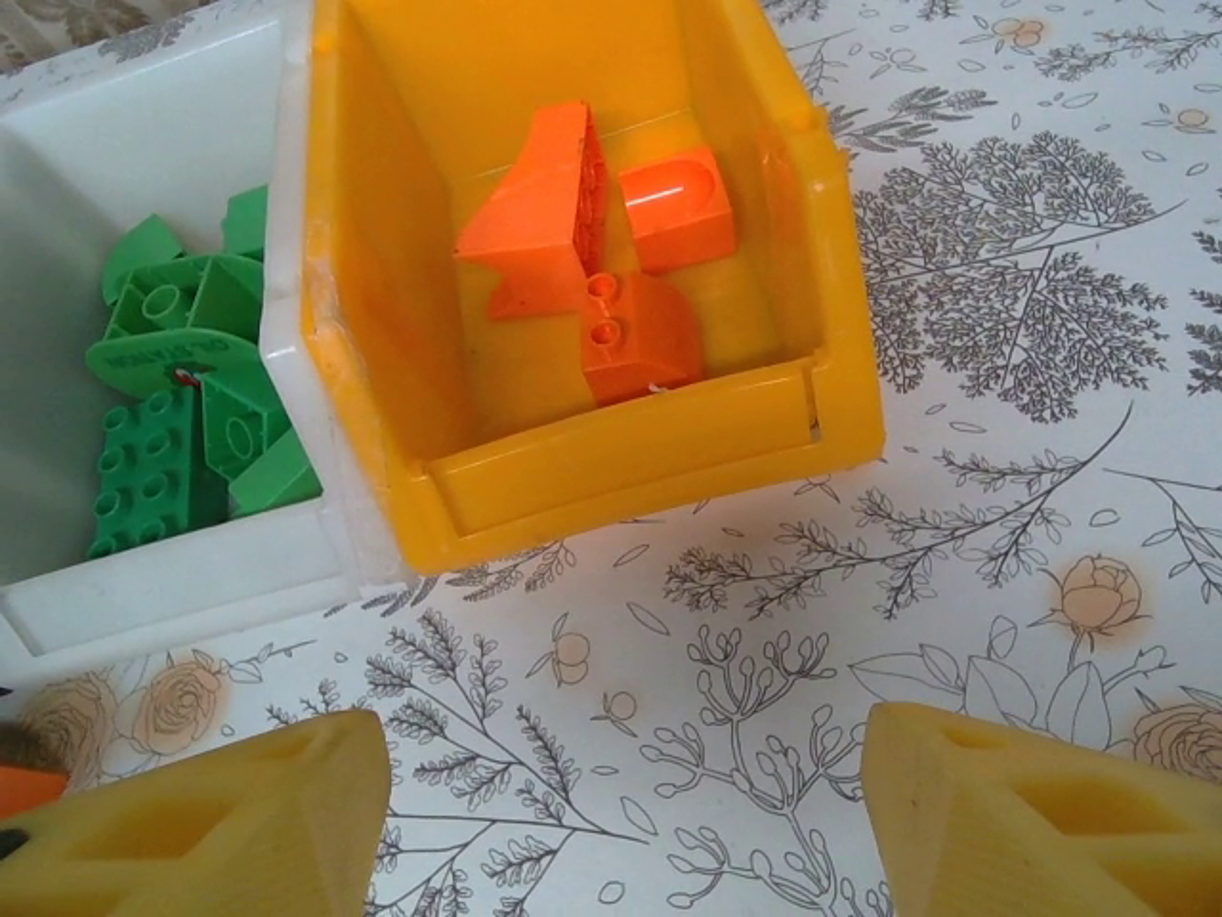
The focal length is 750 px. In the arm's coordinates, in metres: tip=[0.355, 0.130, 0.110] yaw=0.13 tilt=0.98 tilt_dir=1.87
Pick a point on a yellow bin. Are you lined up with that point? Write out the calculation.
Yellow bin: pixel (485, 447)
Spot straight below the gripper: (724, 804)
Gap right in the image ≈ -0.044 m
Gap up in the image ≈ 0.075 m
Image right, in the arm's axes = (cos(yaw), sin(yaw)) = (cos(0.13), sin(0.13)) = (0.992, 0.130)
Image up, in the arm's axes = (-sin(yaw), cos(yaw)) = (-0.130, 0.992)
Move = gap right × image right + gap up × image up = -0.044 × (0.992, 0.130) + 0.075 × (-0.130, 0.992) = (-0.053, 0.069) m
Target = tip + move = (0.355, 0.130) + (-0.053, 0.069) = (0.302, 0.199) m
Distance to move = √((-0.053)² + 0.069²) = 0.087 m
Lined up (within 0.02 m)? 0.087 ≥ 0.02, so no
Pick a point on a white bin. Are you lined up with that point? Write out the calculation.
White bin: pixel (167, 132)
Spot straight below the gripper: (724, 804)
Gap right in the image ≈ -0.160 m
Gap up in the image ≈ 0.204 m
Image right, in the arm's axes = (cos(yaw), sin(yaw)) = (cos(0.13), sin(0.13)) = (0.992, 0.130)
Image up, in the arm's axes = (-sin(yaw), cos(yaw)) = (-0.130, 0.992)
Move = gap right × image right + gap up × image up = -0.160 × (0.992, 0.130) + 0.204 × (-0.130, 0.992) = (-0.185, 0.182) m
Target = tip + move = (0.355, 0.130) + (-0.185, 0.182) = (0.170, 0.312) m
Distance to move = √((-0.185)² + 0.182²) = 0.260 m
Lined up (within 0.02 m)? 0.260 ≥ 0.02, so no
